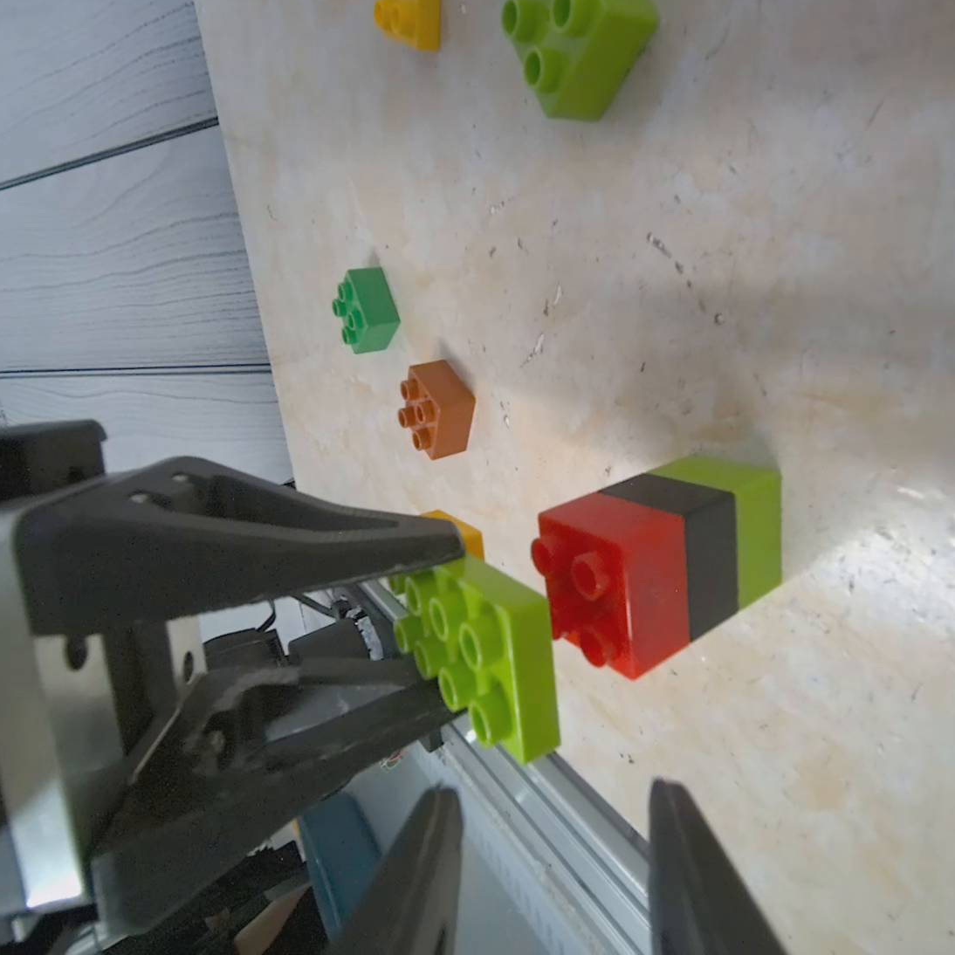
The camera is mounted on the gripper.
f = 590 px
Q1. How far in front of the end effector tip, along its axis, is the long studded lime brick at [502, 661]?
A1. 24 millimetres.

Q2. Would the gripper have to move left or right to meet the long studded lime brick at [502, 661]?
A2. Left.

Q3. For the long studded lime brick at [502, 661], give the up-or-down offset from the gripper's boresight in the wrist image.
A3. 4 millimetres up.

